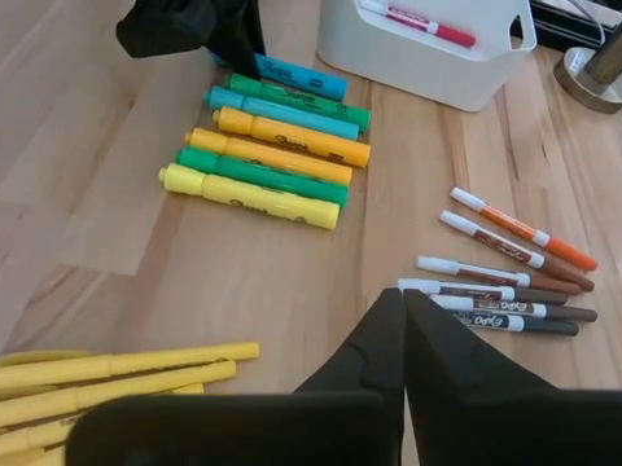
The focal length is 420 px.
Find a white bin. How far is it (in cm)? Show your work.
Pixel: (388, 52)
Endpoints: (319, 55), (526, 55)
Size in pixels = 526 − 319 = 207 px
Real size ≈ 18.8 cm
Distance = focal length × real size ÷ size in pixels = 420 × 18.8 ÷ 207 = 38.1 cm
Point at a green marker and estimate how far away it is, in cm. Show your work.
Pixel: (302, 101)
Endpoints: (228, 78), (369, 122)
Size in pixels = √((369 − 228)² + (122 − 78)²) = 148 px
Real size ≈ 11.8 cm
Distance = focal length × real size ÷ size in pixels = 420 × 11.8 ÷ 148 = 33.5 cm
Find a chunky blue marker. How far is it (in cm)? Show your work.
Pixel: (220, 97)
Endpoints: (205, 95), (358, 129)
Size in pixels = √((358 − 205)² + (129 − 95)²) = 157 px
Real size ≈ 12.1 cm
Distance = focal length × real size ÷ size in pixels = 420 × 12.1 ÷ 157 = 32.4 cm
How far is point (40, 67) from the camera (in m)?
0.306
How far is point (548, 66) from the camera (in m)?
0.518
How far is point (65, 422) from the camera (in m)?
0.193
